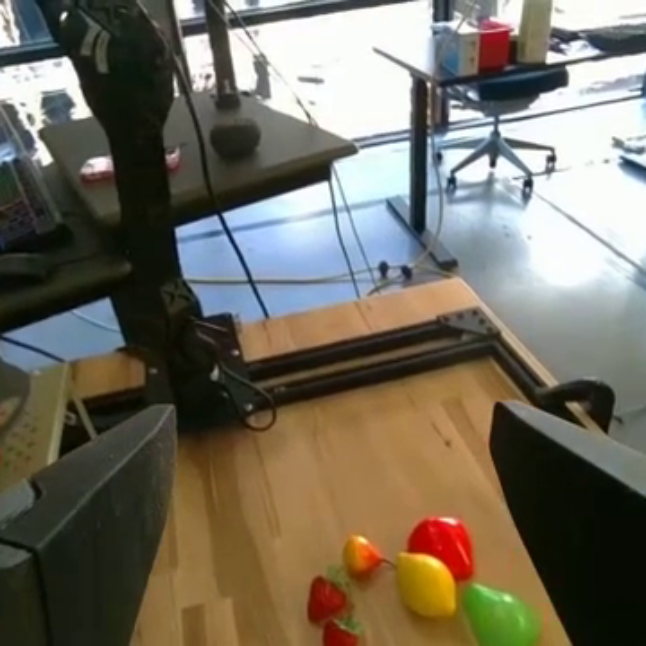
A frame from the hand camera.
If a caption for this image read 'the fruit near (427, 589) is on the right, the strawberry near (327, 602) is on the left', would the caption contain an error?
=> No.
If the fruit near (427, 589) got shoved toward the strawberry near (327, 602), would it move to the right from the camera's view?
=> No.
